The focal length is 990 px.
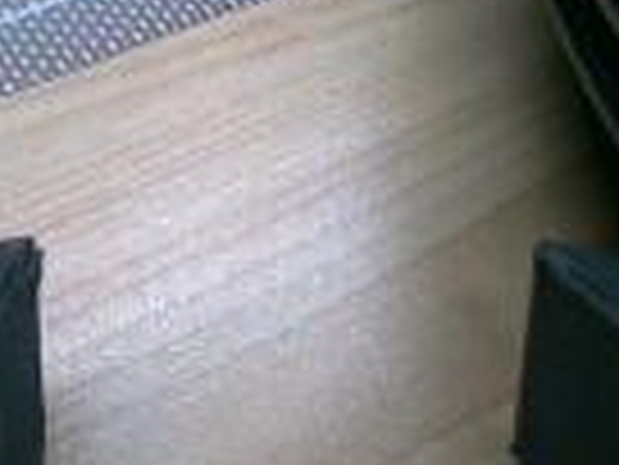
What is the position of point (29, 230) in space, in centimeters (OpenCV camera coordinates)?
(-3.5, 0.0, 11.9)

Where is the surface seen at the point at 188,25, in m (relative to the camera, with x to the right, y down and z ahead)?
(-0.018, -0.030, 0.142)

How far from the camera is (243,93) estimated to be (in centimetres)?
13.7

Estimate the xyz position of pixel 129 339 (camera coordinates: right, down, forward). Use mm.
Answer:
(-21, 13, 114)

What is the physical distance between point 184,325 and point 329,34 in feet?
0.173

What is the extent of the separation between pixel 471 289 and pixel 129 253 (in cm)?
4.3

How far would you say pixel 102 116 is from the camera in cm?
13.0

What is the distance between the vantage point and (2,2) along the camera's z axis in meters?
0.138

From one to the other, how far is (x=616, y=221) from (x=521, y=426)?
3.7 centimetres

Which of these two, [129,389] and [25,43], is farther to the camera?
[25,43]

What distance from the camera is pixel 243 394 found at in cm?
11.3

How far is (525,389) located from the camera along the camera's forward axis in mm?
107

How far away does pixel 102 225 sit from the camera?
121 mm

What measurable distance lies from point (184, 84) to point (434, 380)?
0.172 feet

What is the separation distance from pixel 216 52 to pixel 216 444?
5.8 centimetres

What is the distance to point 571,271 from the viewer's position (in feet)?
0.302

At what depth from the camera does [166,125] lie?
0.131m

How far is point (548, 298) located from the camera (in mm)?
94

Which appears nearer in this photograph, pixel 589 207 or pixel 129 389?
pixel 129 389

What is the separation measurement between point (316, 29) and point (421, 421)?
0.061 meters
